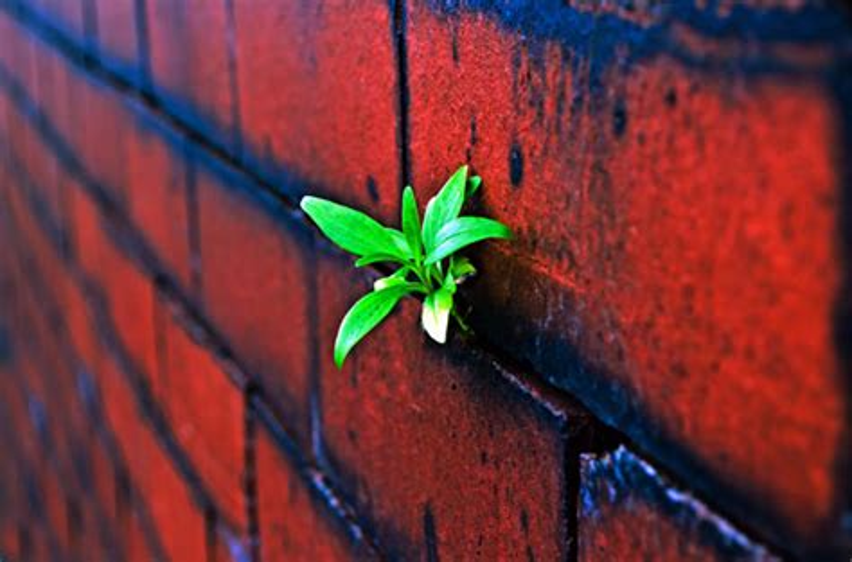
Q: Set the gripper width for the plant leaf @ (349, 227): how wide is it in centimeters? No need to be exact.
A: 1 centimeter
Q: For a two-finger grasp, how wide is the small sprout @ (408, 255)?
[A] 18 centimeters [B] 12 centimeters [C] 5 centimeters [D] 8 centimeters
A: C
